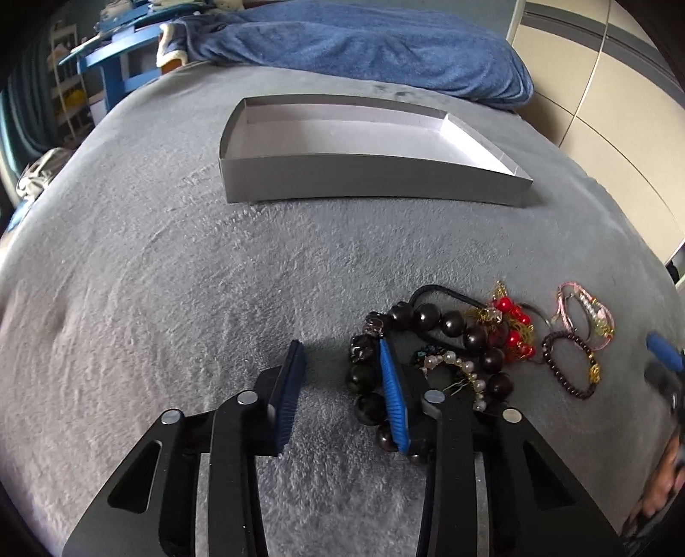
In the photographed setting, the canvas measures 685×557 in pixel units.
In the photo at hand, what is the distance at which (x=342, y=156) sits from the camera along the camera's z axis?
0.16 metres

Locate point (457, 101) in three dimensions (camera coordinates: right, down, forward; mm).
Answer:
(352, -557, 613)

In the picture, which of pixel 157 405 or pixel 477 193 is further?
pixel 477 193

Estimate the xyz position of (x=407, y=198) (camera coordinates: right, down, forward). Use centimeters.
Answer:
(5.3, -6.9, 20.4)

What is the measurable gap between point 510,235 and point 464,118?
43.9cm

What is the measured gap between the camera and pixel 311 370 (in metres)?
0.12

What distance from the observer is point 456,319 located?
0.421 ft

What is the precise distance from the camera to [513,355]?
0.407ft

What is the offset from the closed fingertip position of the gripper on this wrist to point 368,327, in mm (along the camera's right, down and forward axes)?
(12, -14, -6)

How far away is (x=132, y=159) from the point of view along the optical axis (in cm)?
20.4

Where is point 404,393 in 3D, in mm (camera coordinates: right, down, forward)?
(20, 36, 80)

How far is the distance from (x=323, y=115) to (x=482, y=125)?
0.42 metres

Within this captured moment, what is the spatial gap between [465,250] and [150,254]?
219 millimetres

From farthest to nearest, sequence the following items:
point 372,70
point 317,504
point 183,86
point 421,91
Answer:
1. point 372,70
2. point 421,91
3. point 183,86
4. point 317,504

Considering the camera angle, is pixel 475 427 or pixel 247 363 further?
pixel 247 363

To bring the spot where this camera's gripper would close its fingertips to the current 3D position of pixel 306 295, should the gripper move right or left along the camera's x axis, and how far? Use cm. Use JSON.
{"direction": "left", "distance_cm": 1.9}

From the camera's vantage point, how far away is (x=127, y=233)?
14.5 cm

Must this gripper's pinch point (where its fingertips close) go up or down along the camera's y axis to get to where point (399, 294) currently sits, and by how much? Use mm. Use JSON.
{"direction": "up", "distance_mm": 28}

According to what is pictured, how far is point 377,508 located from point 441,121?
17.21 inches

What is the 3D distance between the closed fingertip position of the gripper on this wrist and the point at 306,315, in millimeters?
26

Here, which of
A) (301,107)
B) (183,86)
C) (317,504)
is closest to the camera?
(317,504)

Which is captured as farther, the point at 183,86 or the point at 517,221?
the point at 183,86

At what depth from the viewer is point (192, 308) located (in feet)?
0.40

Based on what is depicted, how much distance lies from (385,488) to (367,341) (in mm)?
68

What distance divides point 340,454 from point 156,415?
0.09 meters

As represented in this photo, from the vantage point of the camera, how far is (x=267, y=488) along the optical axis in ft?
0.26

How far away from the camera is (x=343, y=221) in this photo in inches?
6.97
